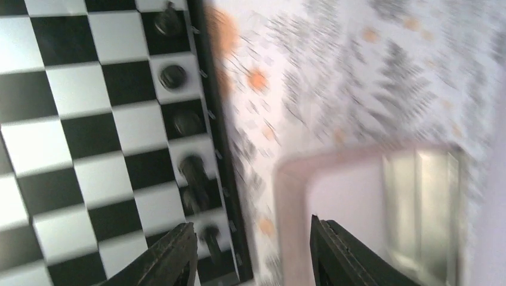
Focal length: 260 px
| the tin seen at (417, 196) offset from fingertips along pointing direction | 180 mm |
| the tin seen at (417, 196) lateral position vs fingertips | right: 188 mm |
